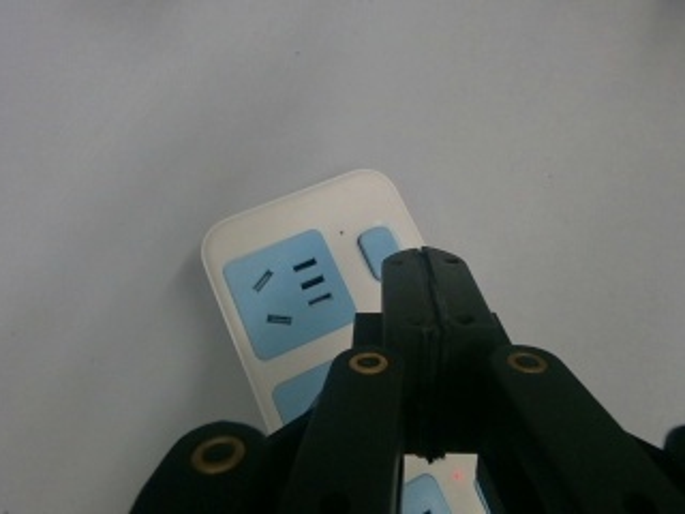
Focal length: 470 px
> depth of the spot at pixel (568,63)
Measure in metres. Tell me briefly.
0.218 m from the camera.
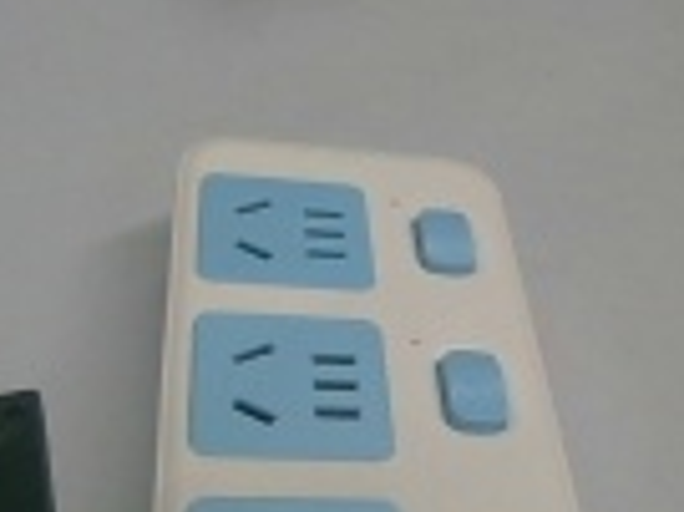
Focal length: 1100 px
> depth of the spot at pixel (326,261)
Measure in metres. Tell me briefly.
0.223 m from the camera.
